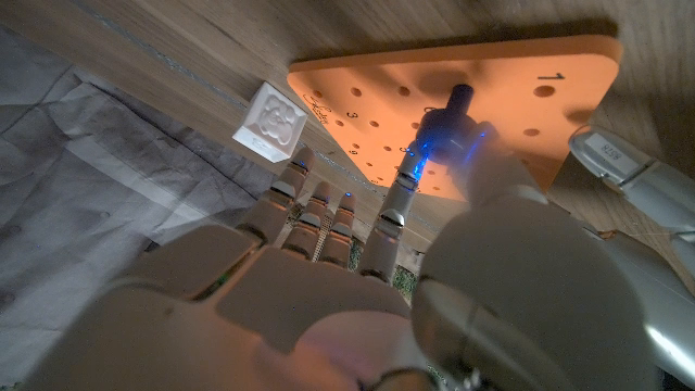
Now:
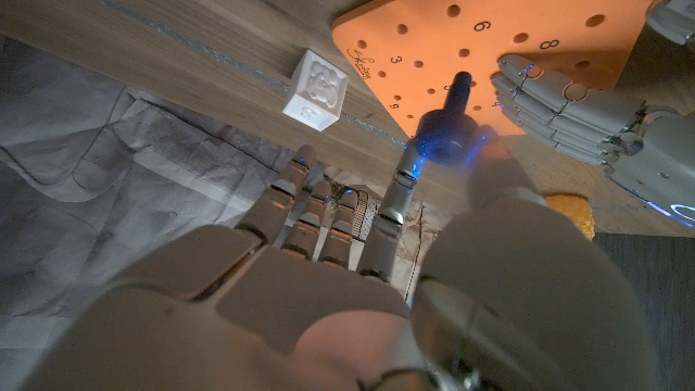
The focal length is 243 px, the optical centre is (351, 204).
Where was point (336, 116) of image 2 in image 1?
[287, 154]
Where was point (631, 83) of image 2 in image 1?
[566, 184]
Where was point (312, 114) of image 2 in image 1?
[263, 146]
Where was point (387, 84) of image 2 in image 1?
[345, 132]
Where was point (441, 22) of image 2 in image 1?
[393, 97]
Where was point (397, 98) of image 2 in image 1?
[356, 146]
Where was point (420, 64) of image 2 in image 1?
[376, 124]
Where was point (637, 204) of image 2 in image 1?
hidden
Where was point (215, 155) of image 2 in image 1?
[168, 157]
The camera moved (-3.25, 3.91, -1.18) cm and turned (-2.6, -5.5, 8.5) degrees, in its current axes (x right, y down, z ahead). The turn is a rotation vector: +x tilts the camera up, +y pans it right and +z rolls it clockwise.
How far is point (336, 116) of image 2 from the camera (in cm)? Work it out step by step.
Match in image 1: (287, 154)
Lens distortion: small, but non-square pixels can throw off triangulation
Estimated depth ~ 27.1 cm
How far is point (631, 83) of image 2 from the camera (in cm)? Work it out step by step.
Match in image 1: (566, 184)
Lens distortion: small, but non-square pixels can throw off triangulation
Estimated depth ~ 20.2 cm
